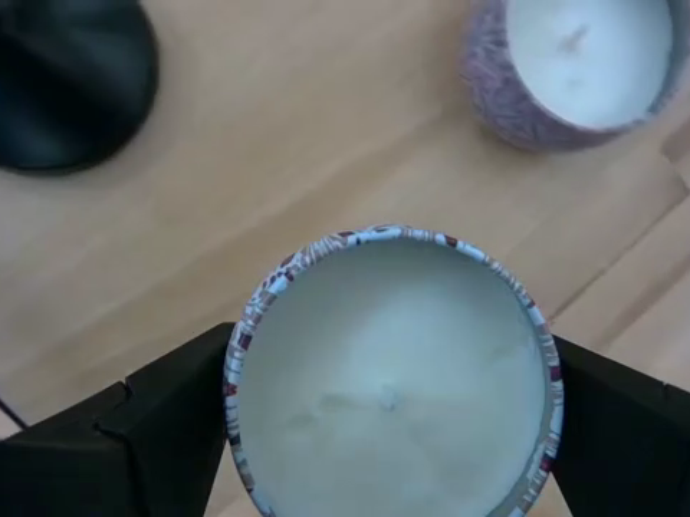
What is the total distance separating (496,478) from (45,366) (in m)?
0.14

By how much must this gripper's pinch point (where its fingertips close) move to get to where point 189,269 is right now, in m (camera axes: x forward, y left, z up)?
(0.044, 0.060, 0.017)

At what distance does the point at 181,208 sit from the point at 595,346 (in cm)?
31.2

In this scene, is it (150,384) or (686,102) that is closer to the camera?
(150,384)

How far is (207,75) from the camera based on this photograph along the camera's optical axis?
0.496 ft

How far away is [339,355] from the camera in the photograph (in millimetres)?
87

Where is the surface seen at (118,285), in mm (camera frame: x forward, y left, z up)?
(151, 74, -9)

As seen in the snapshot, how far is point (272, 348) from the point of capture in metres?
0.08

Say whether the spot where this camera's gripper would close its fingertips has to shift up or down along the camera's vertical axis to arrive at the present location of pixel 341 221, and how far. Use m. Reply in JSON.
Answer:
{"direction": "up", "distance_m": 0.033}

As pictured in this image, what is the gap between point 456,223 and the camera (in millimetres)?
167

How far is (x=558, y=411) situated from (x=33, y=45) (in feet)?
0.52

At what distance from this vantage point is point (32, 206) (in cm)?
14.5

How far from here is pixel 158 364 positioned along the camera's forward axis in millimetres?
82

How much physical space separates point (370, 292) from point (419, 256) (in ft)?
0.04

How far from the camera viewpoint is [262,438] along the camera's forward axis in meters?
0.08

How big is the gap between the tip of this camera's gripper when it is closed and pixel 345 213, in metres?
0.06

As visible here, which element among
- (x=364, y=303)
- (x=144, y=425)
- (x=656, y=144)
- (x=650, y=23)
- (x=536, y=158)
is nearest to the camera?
(x=144, y=425)

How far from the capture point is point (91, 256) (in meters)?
0.15

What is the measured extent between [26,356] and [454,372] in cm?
13.8

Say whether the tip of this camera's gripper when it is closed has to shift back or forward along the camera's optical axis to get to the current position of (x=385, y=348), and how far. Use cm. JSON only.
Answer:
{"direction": "back", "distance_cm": 2.1}

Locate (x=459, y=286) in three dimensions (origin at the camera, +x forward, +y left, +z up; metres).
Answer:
(0.087, -0.021, -0.005)

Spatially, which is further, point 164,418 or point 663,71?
point 663,71

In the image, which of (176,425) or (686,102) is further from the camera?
(686,102)

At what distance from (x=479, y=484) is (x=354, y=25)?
0.466ft

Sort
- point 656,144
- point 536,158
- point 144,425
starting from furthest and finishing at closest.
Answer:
1. point 656,144
2. point 536,158
3. point 144,425

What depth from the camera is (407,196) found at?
16.4 centimetres

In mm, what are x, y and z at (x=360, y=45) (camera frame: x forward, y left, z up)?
(158, -5, 72)
